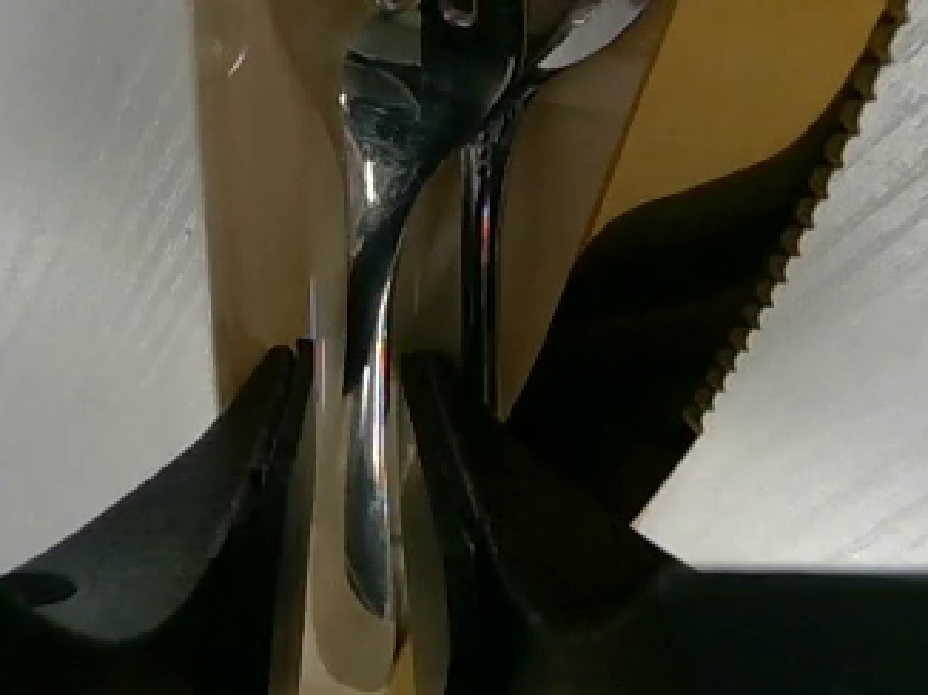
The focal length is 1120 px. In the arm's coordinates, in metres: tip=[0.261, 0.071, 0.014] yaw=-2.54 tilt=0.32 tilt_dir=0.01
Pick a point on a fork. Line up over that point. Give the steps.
Fork: at (428, 66)
Going straight down, the gripper lands at: (353, 382)
Offset right in the picture ≈ 0.009 m
Offset up in the picture ≈ 0.052 m
Picture right, in the arm's axes = (cos(yaw), sin(yaw)) = (cos(-2.54), sin(-2.54)) = (-0.824, -0.566)
Picture up, in the arm's axes = (-sin(yaw), cos(yaw)) = (0.566, -0.824)
Move = offset right · picture right + offset up · picture up = 0.009 · (-0.824, -0.566) + 0.052 · (0.566, -0.824) = (0.022, -0.048) m
Goal = tip + move = (0.261, 0.071) + (0.022, -0.048) = (0.283, 0.023) m
Length of the move = √(0.022² + (-0.048)²) = 0.053 m
Already lined up (within 0.02 m)? 0.053 ≥ 0.02, so no
